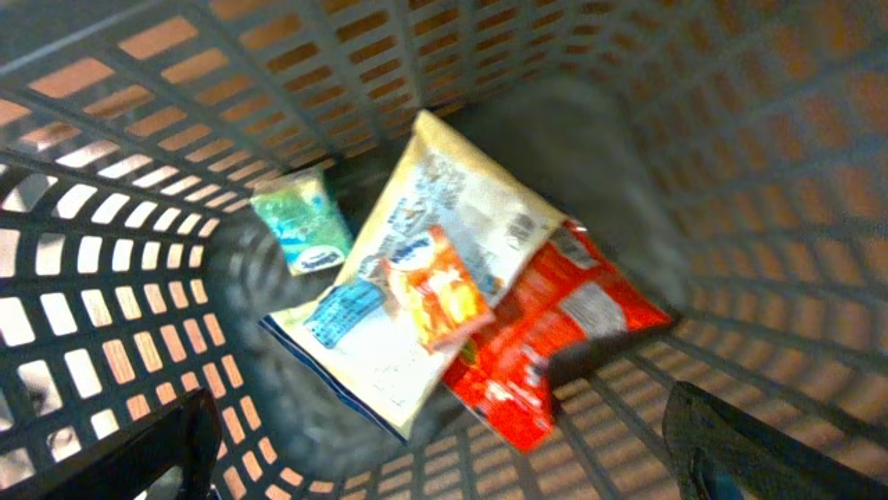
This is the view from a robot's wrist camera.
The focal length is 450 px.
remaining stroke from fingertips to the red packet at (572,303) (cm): 19.2
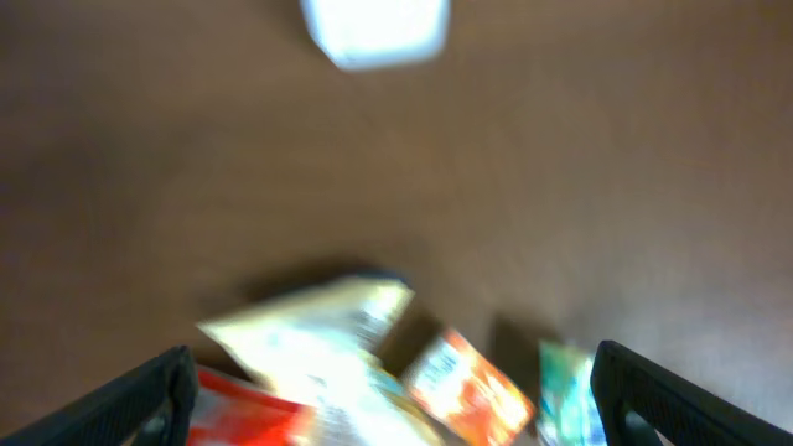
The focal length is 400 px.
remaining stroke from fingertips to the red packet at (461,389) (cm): 11.0
